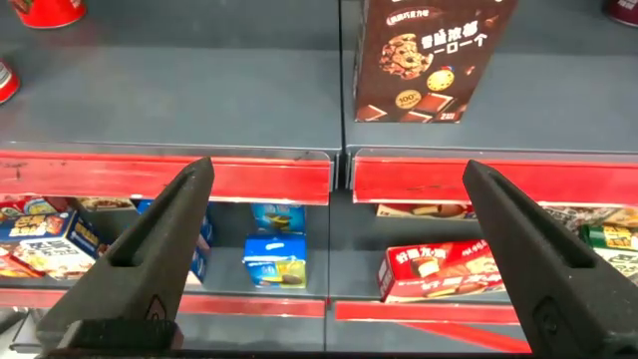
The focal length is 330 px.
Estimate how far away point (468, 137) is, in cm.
25.6
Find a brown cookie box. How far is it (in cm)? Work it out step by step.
Location: (434, 60)
Endpoints: (357, 61), (487, 61)
Size in pixels = 487 - 357 = 130 px
True size ≈ 8.8 cm
Depth = focal length * true size / size in pixels = 330 * 8.8 / 130 = 22.3 cm
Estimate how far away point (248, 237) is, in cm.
50.0
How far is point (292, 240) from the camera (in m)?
0.497
